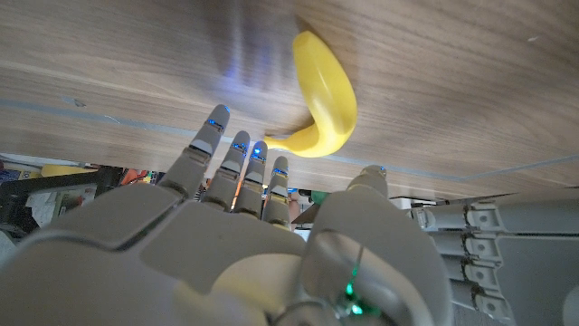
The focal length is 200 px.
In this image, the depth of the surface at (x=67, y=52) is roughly 6 inches.
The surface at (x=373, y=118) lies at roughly 8 inches from the camera.
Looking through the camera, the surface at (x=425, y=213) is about 8 inches away.
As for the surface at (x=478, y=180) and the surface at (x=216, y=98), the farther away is the surface at (x=478, y=180).
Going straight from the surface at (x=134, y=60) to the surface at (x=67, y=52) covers 2 inches.
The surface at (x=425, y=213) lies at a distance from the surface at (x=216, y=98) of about 9 inches.
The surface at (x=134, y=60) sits 6 inches from the camera.
